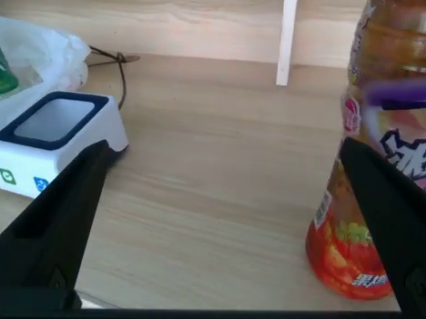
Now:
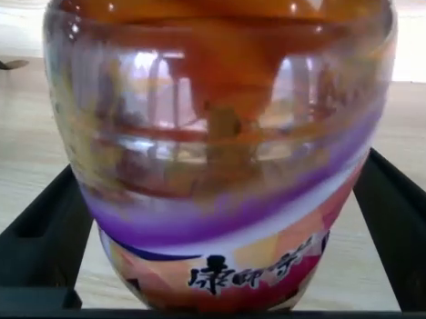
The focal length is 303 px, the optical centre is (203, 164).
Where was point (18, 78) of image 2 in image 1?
[135, 69]
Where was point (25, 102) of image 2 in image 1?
[149, 87]
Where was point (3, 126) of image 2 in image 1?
[138, 105]
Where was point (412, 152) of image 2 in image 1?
out of view
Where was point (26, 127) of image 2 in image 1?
[158, 106]
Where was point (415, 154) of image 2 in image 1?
out of view
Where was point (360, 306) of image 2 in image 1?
out of view
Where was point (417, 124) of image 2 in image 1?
out of view
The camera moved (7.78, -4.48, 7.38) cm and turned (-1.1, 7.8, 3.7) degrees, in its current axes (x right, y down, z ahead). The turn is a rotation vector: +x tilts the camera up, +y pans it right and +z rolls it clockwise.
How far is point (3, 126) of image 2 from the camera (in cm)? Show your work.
Same point in image 1: (138, 105)
Lens distortion: small
Without the rotation = (138, 105) rotated by (1.1, -7.8, -3.7) degrees = (89, 102)
Disparity in x = 89 − 3 = 86 px
Pixels from centre = 89 − 203 = -114 px
Depth = (focal length × move right − pixels from centre × move ahead) / disparity = (303 × 7.78 − (-114) × 7.38) / 86 = (2357.34 − (-841.32)) / 86 = 3198.66 / 86 = 37.2 cm
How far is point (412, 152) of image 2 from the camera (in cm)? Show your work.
Same point in image 1: out of view, so can't triangulate
Estimated depth ≈ 29.8 cm
